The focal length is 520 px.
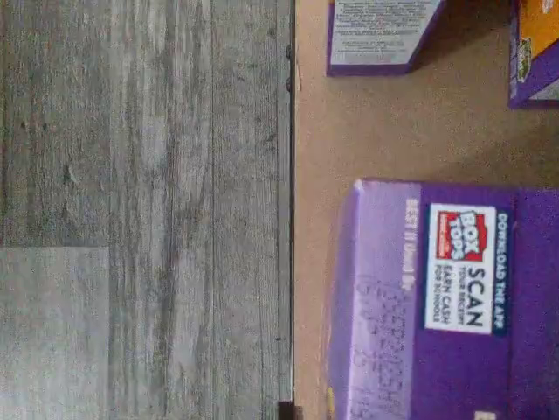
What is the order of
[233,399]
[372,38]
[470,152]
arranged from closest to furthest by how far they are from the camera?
[372,38] < [470,152] < [233,399]

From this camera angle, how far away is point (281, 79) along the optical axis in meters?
0.38

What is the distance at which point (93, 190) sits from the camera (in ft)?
1.27

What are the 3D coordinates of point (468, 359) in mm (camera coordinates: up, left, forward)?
(-27, -35, 103)

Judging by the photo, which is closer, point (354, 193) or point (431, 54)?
point (354, 193)

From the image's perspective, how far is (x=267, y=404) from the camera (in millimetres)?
377

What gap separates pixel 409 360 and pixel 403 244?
0.02 metres

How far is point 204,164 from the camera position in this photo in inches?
15.08

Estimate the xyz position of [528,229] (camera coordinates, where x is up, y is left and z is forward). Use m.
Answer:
(-0.002, -0.047, 0.104)

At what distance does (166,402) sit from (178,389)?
0.01 m

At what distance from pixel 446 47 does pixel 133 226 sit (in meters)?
0.24

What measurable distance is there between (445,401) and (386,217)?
37 mm

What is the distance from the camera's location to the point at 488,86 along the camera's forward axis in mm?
303

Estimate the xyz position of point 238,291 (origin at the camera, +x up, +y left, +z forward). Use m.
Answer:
(-0.052, 0.035, 0.380)

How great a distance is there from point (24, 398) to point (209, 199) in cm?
19.7

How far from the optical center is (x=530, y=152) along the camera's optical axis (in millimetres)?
301

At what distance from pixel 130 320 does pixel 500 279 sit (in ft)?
1.07

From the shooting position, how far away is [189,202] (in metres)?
0.38

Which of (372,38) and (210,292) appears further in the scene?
(210,292)

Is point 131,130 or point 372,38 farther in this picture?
point 131,130

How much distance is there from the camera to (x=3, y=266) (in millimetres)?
388

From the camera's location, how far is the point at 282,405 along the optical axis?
1.232 feet

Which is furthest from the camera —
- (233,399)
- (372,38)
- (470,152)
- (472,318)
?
(233,399)
